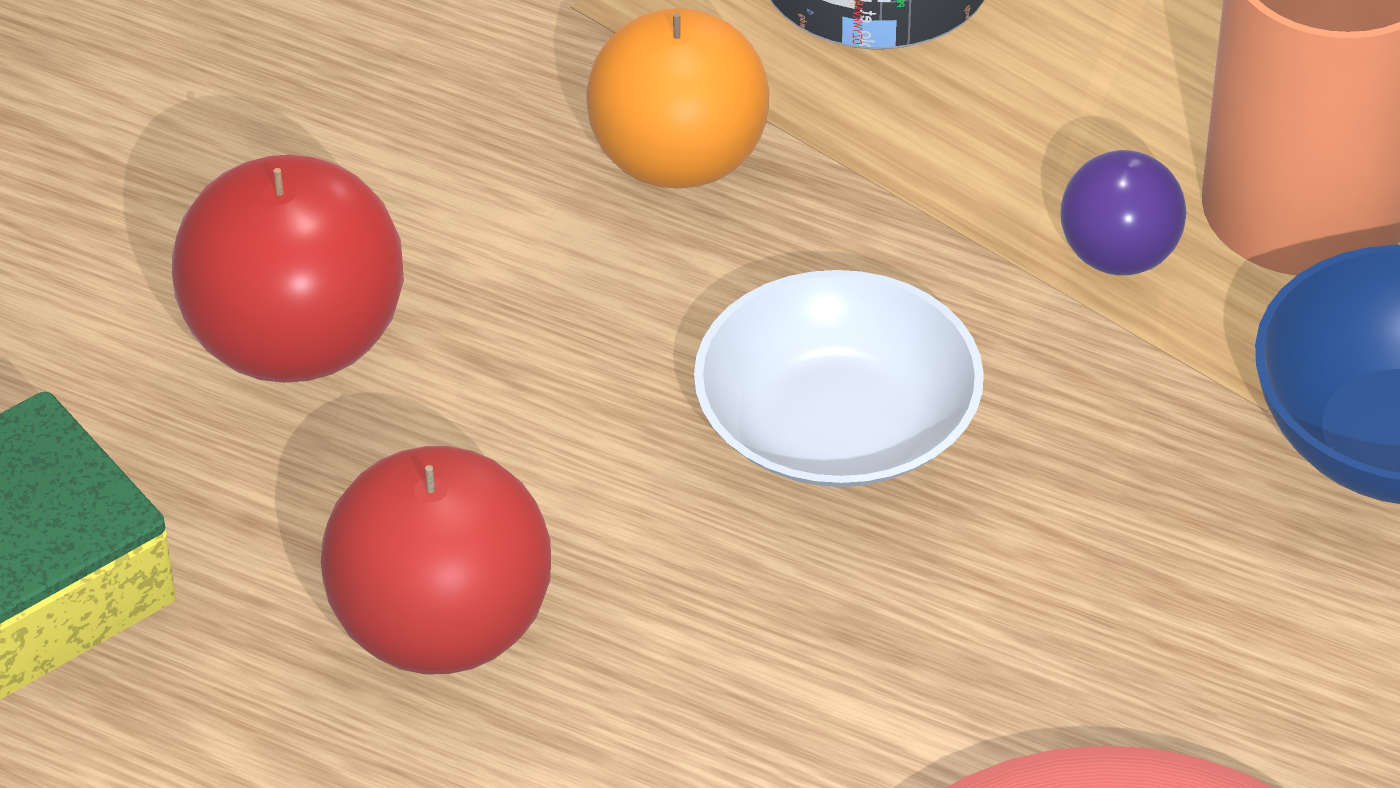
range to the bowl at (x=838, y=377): 1.45 metres
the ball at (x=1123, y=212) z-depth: 1.45 metres
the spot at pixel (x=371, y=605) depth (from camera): 1.33 metres
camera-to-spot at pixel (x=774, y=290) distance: 1.45 metres
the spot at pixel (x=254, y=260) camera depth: 1.40 metres
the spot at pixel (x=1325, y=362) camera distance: 1.44 metres
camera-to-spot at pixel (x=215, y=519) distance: 1.41 metres
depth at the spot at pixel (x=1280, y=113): 1.43 metres
